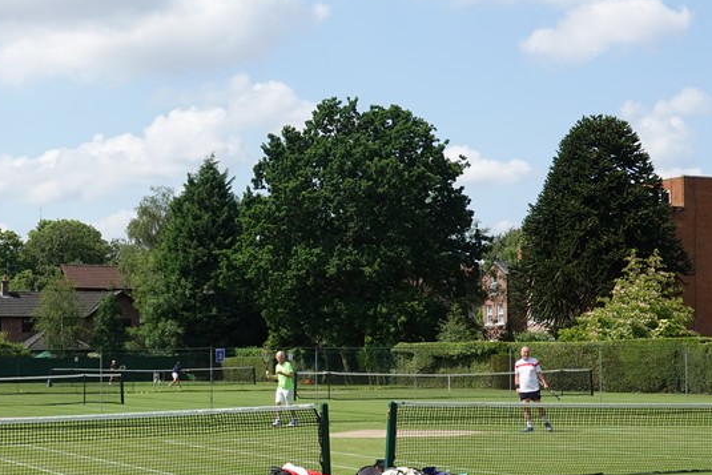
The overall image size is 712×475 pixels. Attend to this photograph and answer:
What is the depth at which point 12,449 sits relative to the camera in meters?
27.6

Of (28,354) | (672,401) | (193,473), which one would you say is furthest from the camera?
(28,354)

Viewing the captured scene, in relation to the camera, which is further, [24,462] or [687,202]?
[687,202]

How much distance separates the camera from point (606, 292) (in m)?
76.3

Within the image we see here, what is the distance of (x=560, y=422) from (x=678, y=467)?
1204cm

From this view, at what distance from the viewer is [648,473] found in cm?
2221

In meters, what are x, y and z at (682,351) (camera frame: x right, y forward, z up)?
(14.34, 59.62, -5.05)

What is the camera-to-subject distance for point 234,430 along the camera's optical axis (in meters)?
33.1

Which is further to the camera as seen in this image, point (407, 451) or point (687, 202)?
point (687, 202)

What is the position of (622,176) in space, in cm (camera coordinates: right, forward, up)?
(1508, 7706, 345)

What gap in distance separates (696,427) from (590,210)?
145 feet

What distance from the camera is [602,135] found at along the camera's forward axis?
7805 cm

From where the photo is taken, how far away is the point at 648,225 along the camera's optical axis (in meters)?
75.7

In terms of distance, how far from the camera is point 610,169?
3061 inches

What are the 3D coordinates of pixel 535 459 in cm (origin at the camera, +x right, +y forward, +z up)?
(323, 2414, -399)

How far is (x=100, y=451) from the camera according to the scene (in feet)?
88.1

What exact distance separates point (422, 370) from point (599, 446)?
42296mm

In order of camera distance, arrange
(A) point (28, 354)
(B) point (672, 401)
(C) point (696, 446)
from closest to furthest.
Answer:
1. (C) point (696, 446)
2. (B) point (672, 401)
3. (A) point (28, 354)

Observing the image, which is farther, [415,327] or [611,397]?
[415,327]

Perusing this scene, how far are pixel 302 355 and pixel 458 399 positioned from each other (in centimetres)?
1258

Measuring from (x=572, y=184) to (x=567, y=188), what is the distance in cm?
45

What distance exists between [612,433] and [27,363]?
42356 mm

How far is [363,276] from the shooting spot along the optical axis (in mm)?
79182
